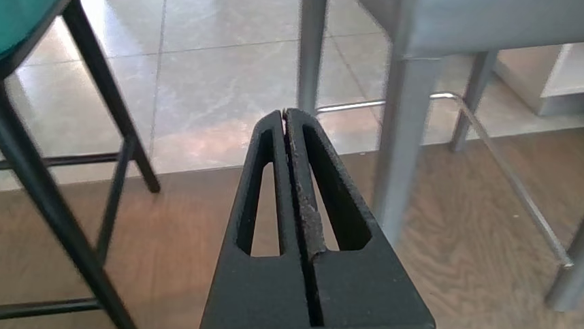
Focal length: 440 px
Q1. How much more distant than point (426, 81) is point (145, 107)? (Unit: meters) Tell me briefly.
A1. Close to 0.82 m.

Q2. Distance of point (226, 18) from the lens? (Unit: meters) Answer in a sentence.
A2. Point (226, 18) sits about 1.69 m away.

Q3. Give me the depth of point (192, 66). (Unit: meters) Answer in a sentence.
A3. The camera is 1.44 m from point (192, 66).

Q4. which one is more distant point (403, 207) or point (20, 301)
Tell me briefly.
A4. point (20, 301)

Q5. At what distance from the camera does point (500, 63) appear? (Unit: meters) Answer in a sentence.
A5. The depth is 1.27 m.

Q6. I need the actual distance from point (226, 18) to point (426, 81), not the on-screen one. (Unit: meters) Tell me briefly.
A6. 1.40 m or so.

